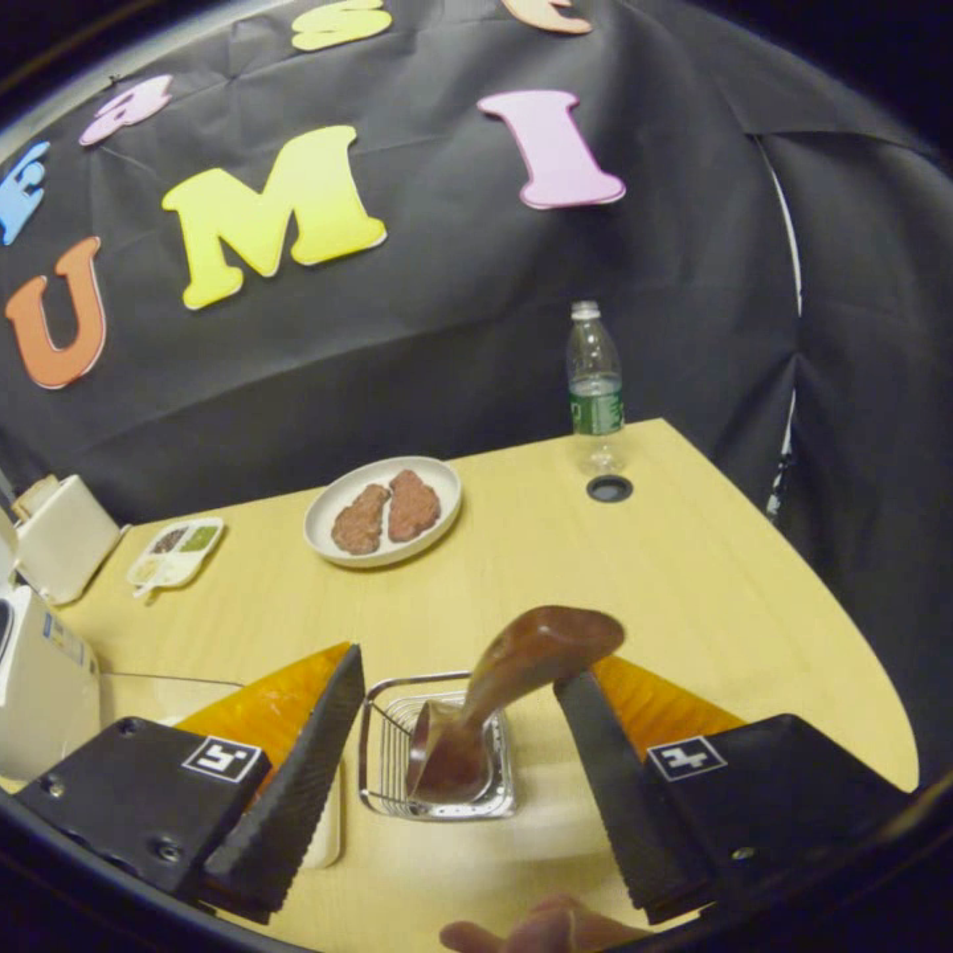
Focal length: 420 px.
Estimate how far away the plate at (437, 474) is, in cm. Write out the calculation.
True size ≈ 19.7 cm
Opposite edges: (305, 538), (461, 487)
Size in the image = √((461 - 305)² + (538 - 487)²) = 164 px
Depth = focal length · true size / size in the image = 420 · 19.7 / 164 = 50.5 cm
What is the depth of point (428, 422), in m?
0.66
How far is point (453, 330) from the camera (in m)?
0.59
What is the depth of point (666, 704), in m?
0.09
